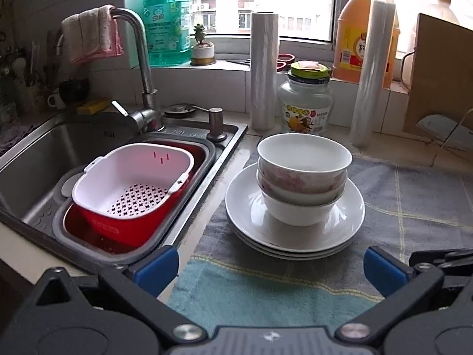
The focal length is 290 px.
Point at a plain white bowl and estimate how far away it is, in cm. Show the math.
Pixel: (290, 214)
Opposite edges: (266, 207), (328, 215)
Size in pixels = sqrt((328 - 266)**2 + (215 - 207)**2) = 63 px
Physical size ~ 7.5 cm
Distance = focal length * physical size / size in pixels = 290 * 7.5 / 63 = 34.5 cm
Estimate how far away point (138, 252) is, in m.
0.34
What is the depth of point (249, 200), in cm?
38.5
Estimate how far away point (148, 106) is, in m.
0.57
